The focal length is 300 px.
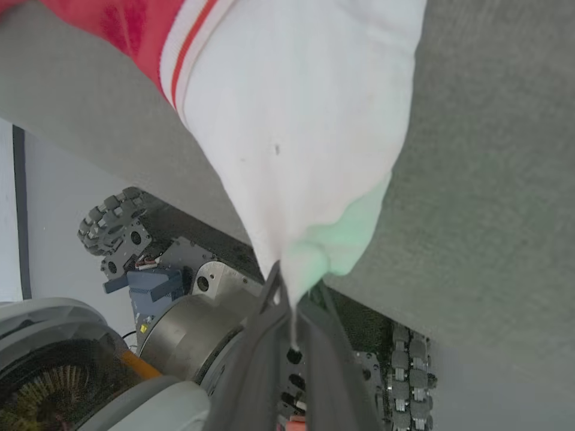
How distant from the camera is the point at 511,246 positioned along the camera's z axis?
116 mm

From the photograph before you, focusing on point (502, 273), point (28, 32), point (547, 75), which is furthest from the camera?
point (28, 32)

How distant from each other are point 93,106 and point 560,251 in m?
0.270

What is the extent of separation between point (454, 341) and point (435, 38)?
132 millimetres

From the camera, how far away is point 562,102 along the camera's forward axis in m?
0.094

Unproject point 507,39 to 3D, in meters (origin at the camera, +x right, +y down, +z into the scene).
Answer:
(0.072, -0.058, 0.095)

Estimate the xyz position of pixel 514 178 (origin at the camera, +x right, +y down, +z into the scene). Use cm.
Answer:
(8.2, -1.4, 10.8)

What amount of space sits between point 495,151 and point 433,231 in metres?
0.039

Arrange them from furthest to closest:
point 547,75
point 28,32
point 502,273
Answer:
1. point 28,32
2. point 502,273
3. point 547,75

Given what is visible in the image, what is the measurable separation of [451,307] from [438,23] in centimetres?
11.7

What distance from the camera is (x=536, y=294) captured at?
118 mm

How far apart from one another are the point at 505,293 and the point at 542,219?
3.5 cm

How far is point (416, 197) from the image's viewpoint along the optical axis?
0.125m

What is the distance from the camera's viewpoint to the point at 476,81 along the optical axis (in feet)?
0.337

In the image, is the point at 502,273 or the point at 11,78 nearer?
the point at 502,273

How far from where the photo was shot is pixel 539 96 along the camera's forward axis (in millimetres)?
97

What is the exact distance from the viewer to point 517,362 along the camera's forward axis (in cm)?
13.3

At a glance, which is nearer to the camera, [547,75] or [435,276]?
[547,75]

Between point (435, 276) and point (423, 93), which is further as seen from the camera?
point (435, 276)

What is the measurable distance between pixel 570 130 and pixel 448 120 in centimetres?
3.7

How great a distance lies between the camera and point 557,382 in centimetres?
12.8

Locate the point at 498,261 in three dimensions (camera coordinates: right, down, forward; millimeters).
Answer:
(85, 19, 120)

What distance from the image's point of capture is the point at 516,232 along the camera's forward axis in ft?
0.372
